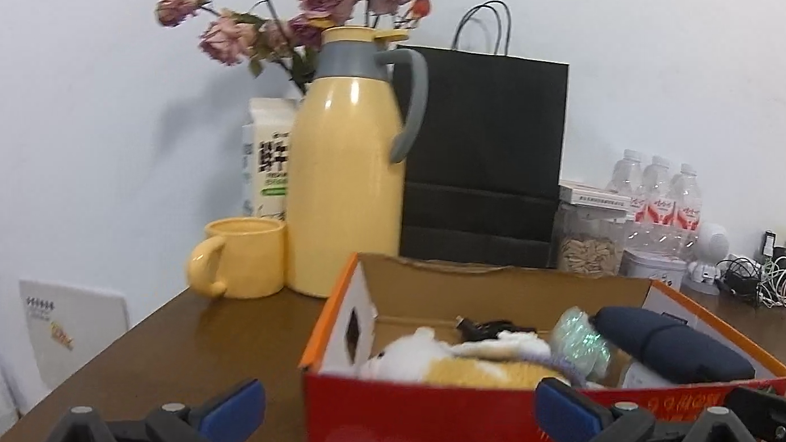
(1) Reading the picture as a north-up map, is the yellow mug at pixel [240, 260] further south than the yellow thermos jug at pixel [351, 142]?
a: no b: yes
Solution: b
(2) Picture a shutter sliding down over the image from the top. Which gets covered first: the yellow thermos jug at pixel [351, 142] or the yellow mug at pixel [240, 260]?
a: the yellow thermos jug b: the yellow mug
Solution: a
